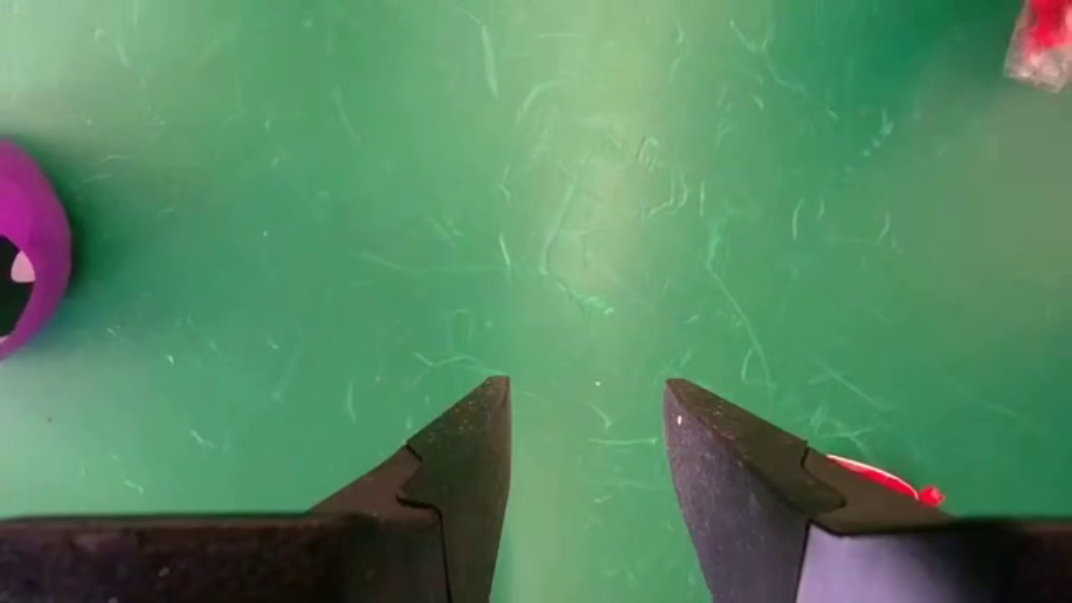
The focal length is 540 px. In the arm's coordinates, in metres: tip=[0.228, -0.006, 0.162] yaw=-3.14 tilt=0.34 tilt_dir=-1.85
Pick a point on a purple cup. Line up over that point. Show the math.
Purple cup: pixel (36, 228)
Where the gripper would land: (529, 335)
Gap right in the image: about -0.203 m
Gap up in the image: about 0.048 m
Image right, in the arm's axes = (cos(yaw), sin(yaw)) = (cos(-3.14), sin(-3.14)) = (-1.000, -0.002)
Image up, in the arm's axes = (-sin(yaw), cos(yaw)) = (0.002, -1.000)
Move = gap right * image right + gap up * image up = -0.203 * (-1.000, -0.002) + 0.048 * (0.002, -1.000) = (0.203, -0.048) m
Target = tip + move = (0.228, -0.006) + (0.203, -0.048) = (0.431, -0.054) m
Distance to move = sqrt(0.203^2 + (-0.048)^2) = 0.209 m
Lined up to begin with (within 0.02 m)? 0.209 >= 0.02, so no
